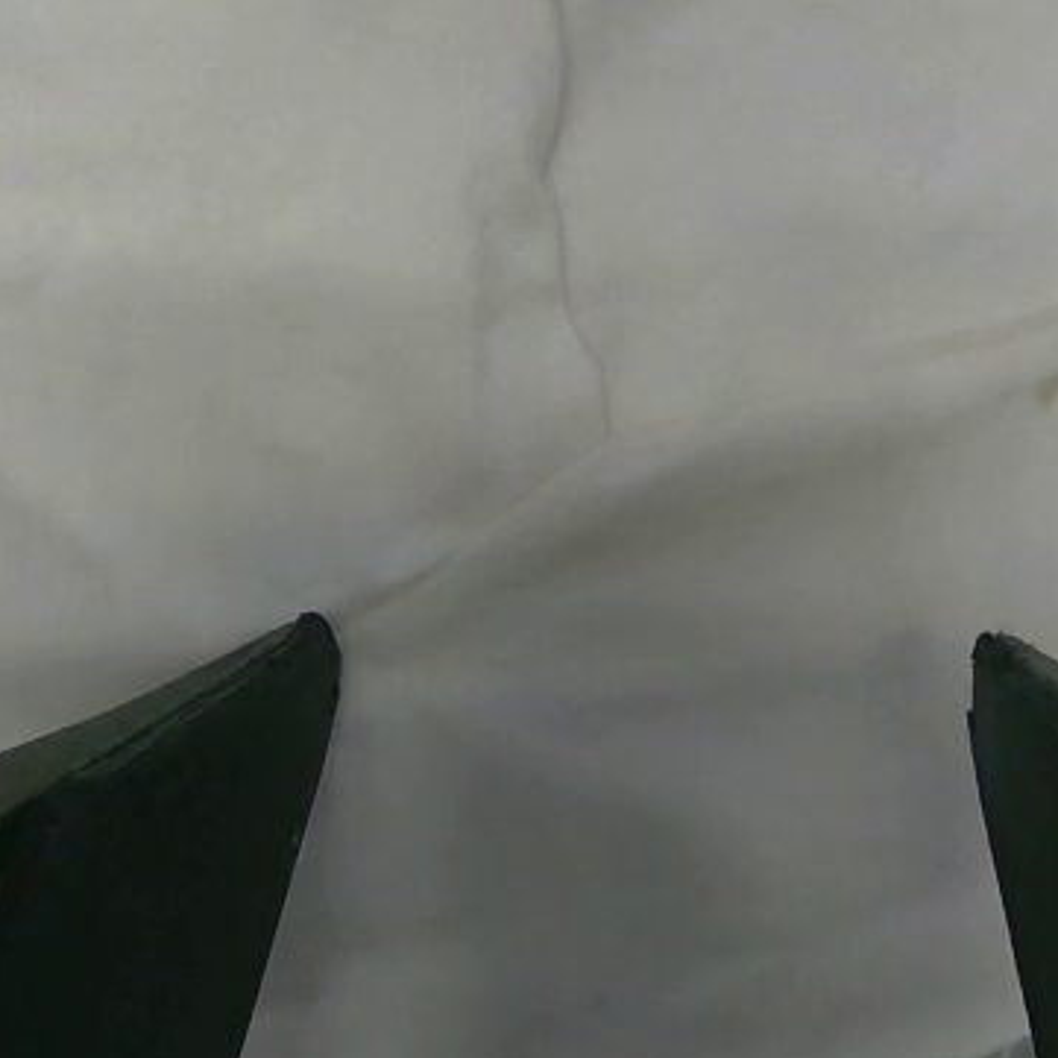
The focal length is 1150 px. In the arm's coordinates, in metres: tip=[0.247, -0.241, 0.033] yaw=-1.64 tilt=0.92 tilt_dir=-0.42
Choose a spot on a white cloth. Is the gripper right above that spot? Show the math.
White cloth: at (684, 265)
Where the gripper would land: (595, 637)
Gap right in the picture ≈ 0.013 m
Gap up in the picture ≈ 0.055 m
Picture right, in the arm's axes = (cos(yaw), sin(yaw)) = (cos(-1.64), sin(-1.64)) = (-0.069, -0.998)
Picture up, in the arm's axes = (-sin(yaw), cos(yaw)) = (0.998, -0.069)
Move = gap right × picture right + gap up × picture up = 0.013 × (-0.069, -0.998) + 0.055 × (0.998, -0.069) = (0.054, -0.017) m
New position = tip + move = (0.247, -0.241) + (0.054, -0.017) = (0.301, -0.258) m
Length of the move = √(0.054² + (-0.017)²) = 0.057 m
Lined up (within 0.02 m)? 0.057 ≥ 0.02, so no
